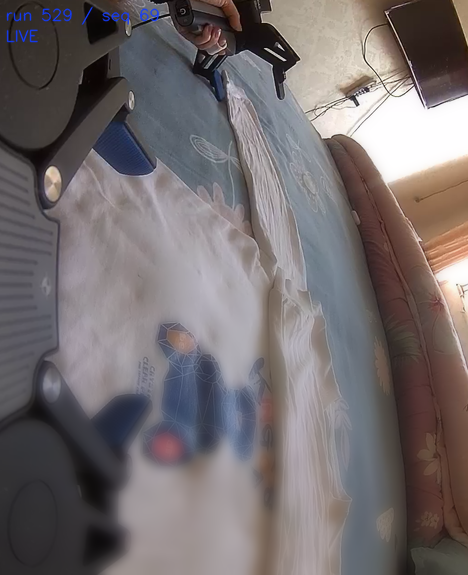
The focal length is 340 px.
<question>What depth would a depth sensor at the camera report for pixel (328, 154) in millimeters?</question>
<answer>1278</answer>
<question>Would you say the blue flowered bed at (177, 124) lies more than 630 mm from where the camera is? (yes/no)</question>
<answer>No</answer>
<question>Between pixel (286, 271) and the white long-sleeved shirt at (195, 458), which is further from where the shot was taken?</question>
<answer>pixel (286, 271)</answer>
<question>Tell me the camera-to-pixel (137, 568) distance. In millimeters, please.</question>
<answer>143</answer>
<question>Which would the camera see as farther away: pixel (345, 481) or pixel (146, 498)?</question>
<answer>pixel (345, 481)</answer>
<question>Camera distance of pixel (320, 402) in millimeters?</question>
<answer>401</answer>
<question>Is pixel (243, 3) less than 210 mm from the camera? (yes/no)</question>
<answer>No</answer>
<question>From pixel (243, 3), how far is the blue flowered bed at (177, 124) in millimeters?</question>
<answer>224</answer>
